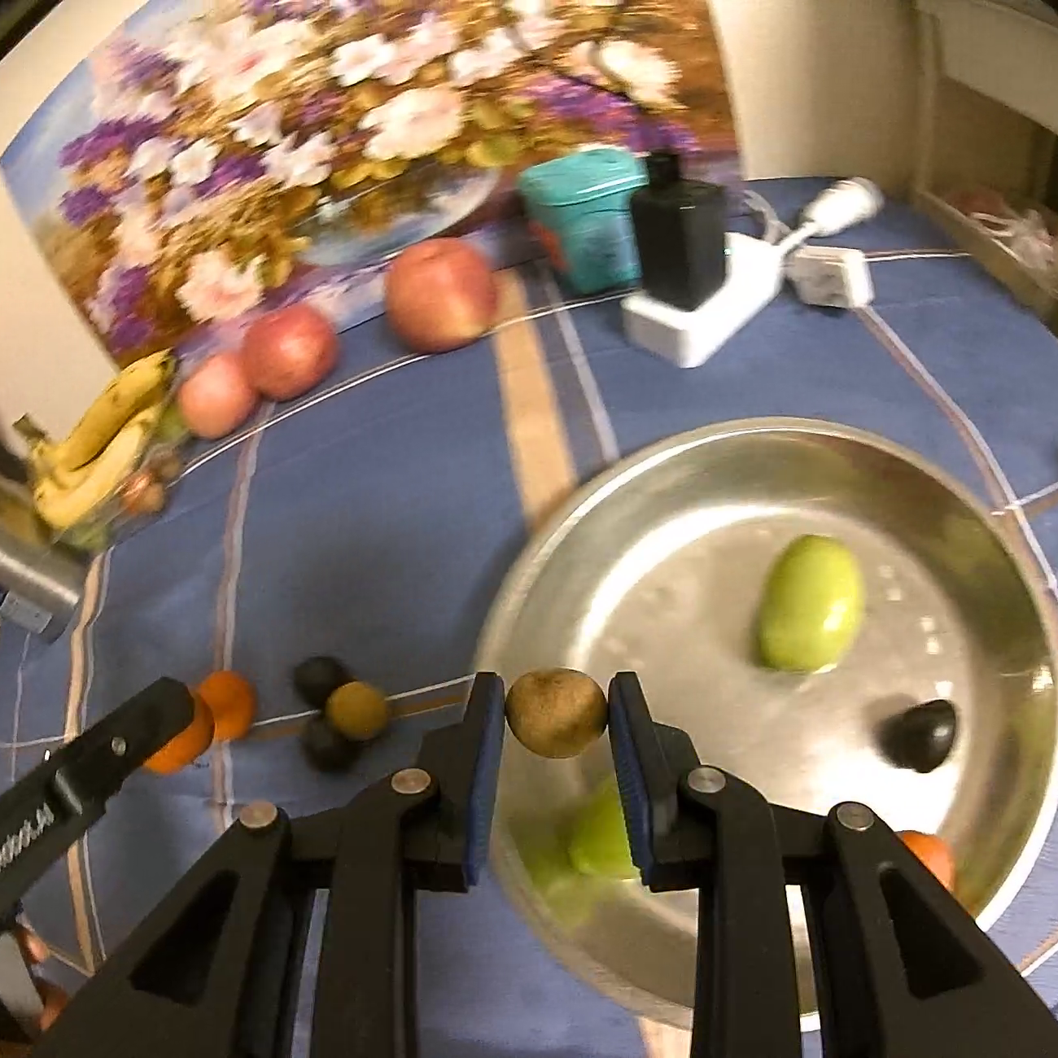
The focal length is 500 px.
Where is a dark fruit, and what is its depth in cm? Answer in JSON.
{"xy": [916, 740], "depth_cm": 13.6}
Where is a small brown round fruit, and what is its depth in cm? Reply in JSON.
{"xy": [554, 706], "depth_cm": 11.6}
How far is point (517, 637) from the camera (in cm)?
18.2
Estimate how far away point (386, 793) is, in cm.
7.5
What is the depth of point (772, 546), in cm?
19.9
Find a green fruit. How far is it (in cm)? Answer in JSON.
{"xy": [812, 604], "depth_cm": 15.2}
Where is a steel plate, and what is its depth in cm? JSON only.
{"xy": [649, 570], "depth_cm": 20.7}
